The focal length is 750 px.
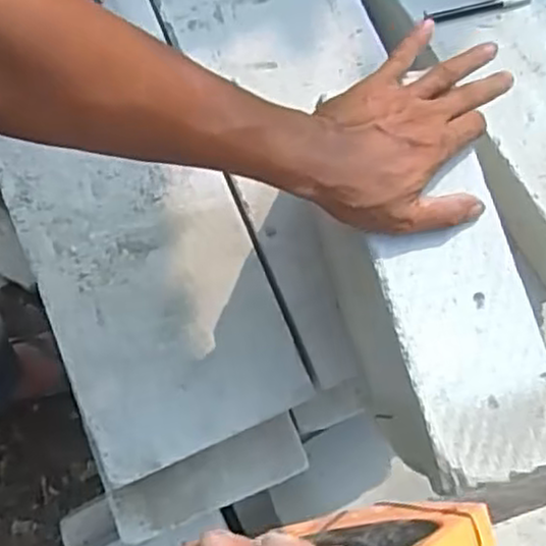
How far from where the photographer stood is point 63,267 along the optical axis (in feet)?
2.347

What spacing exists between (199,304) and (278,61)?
255mm

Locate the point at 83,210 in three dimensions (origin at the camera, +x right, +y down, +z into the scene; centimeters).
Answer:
(-18.0, -6.1, 72.4)

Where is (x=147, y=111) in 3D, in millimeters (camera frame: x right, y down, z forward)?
(-66, -85, 394)

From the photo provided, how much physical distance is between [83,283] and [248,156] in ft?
1.051

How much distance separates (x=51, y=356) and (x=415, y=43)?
2.992 ft

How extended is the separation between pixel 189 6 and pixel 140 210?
0.215 metres

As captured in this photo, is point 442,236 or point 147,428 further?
point 147,428

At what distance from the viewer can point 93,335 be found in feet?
2.331

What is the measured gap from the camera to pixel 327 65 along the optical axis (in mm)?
747

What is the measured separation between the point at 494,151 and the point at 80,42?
1.610ft

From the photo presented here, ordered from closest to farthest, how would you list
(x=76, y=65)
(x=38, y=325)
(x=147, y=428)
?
(x=76, y=65) < (x=147, y=428) < (x=38, y=325)

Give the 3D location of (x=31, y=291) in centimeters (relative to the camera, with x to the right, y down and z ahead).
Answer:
(-38.4, 2.7, 123.1)

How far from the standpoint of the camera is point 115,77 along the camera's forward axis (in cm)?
37.7

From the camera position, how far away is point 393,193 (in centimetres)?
49.3

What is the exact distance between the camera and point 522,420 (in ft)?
1.692

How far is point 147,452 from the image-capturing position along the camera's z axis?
0.696 m

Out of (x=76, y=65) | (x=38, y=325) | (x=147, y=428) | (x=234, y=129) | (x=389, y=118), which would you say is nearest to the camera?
(x=76, y=65)

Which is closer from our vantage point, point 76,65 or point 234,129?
point 76,65

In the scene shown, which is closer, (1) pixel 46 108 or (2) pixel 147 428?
(1) pixel 46 108

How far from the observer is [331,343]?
71.7 centimetres

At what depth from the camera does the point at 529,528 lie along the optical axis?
92.5cm

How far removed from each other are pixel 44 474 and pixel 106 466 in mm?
623
